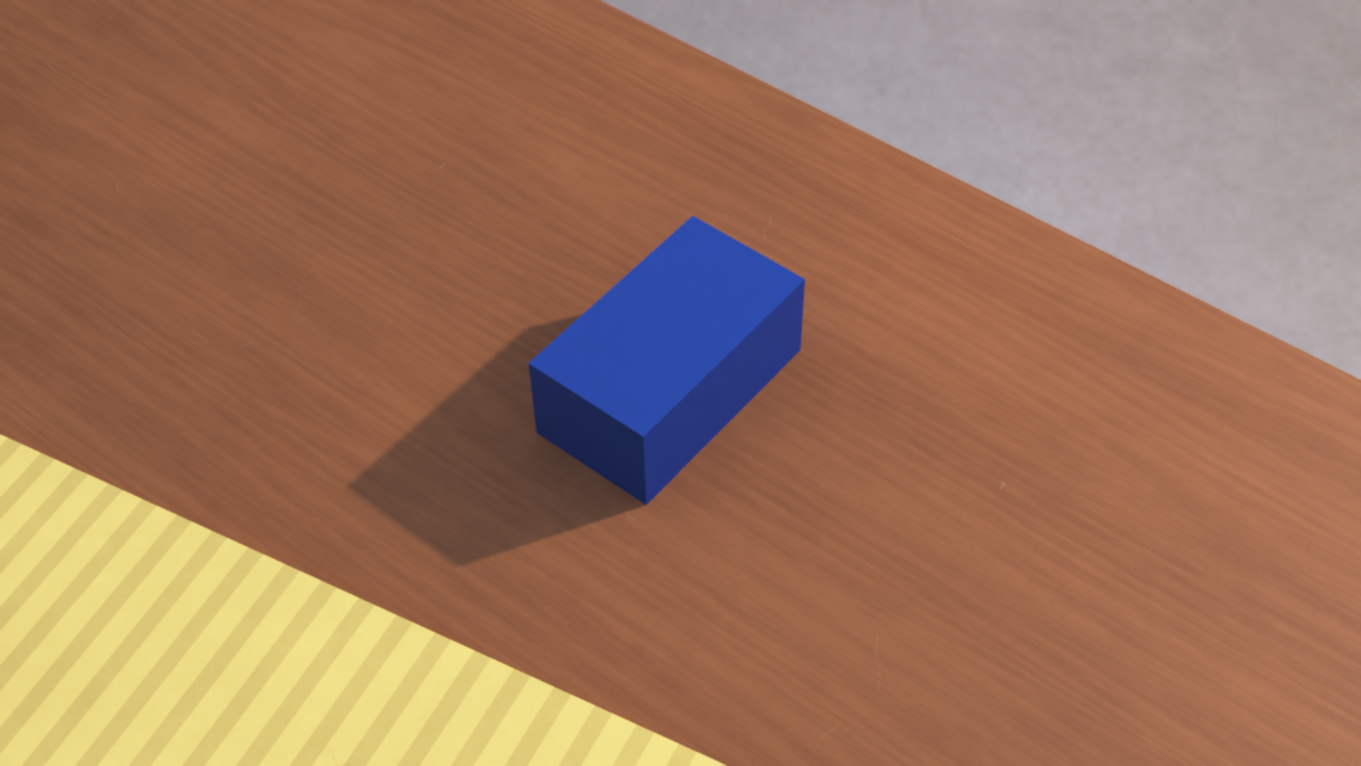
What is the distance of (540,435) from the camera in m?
0.415

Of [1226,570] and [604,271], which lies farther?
[604,271]

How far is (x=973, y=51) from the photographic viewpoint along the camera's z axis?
160.5 cm

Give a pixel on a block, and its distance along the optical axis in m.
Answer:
(667, 358), 0.397 m

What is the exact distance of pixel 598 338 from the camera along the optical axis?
0.401 metres

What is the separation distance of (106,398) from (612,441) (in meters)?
0.125

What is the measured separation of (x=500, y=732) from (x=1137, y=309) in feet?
0.618

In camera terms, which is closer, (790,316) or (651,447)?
(651,447)

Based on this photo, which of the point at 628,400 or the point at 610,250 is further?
the point at 610,250

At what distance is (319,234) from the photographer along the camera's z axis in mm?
457

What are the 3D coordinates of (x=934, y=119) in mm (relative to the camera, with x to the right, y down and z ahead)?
(220, -228, 1549)

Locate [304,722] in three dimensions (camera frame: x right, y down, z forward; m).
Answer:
(-0.077, 0.069, 0.366)

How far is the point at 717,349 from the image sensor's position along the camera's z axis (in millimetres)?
398

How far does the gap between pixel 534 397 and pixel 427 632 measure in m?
0.060

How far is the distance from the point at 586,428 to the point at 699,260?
4.9 centimetres

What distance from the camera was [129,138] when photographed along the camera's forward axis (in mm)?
480

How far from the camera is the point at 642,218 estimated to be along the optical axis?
0.460 metres

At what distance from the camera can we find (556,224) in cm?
45.9
